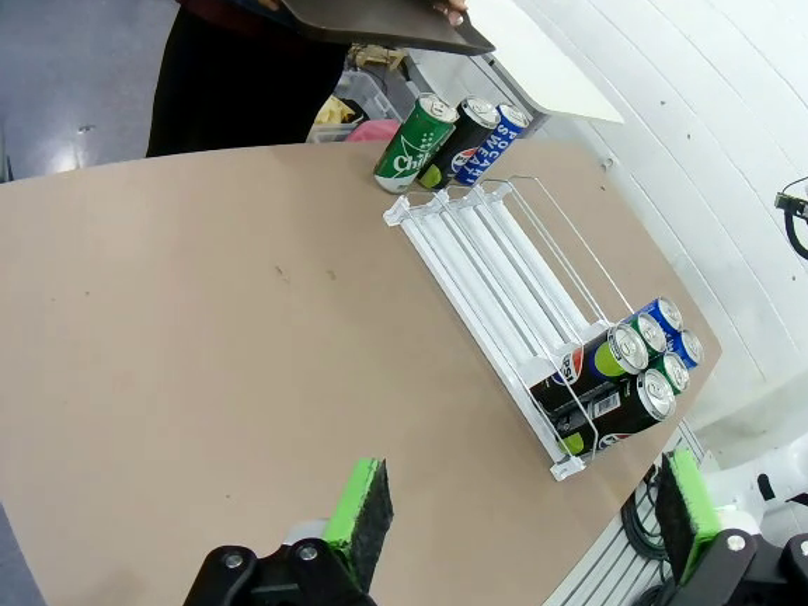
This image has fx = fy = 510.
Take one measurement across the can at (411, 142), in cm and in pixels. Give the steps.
True span ≈ 4.9 cm
Edge pixels: (396, 133), (431, 155)
Span in the image = √((431 − 396)² + (155 − 133)²) = 41 px
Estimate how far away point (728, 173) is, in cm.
171.0
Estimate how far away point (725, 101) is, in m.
1.625
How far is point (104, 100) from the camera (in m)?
1.439
